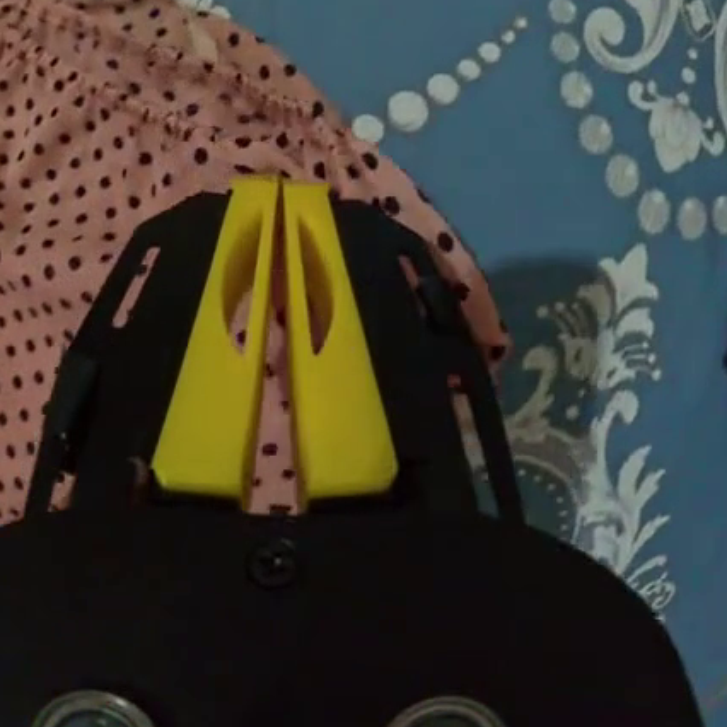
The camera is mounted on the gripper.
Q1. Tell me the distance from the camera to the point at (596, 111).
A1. 0.225 m

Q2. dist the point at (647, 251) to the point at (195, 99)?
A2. 0.265 m

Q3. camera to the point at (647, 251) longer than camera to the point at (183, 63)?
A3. yes

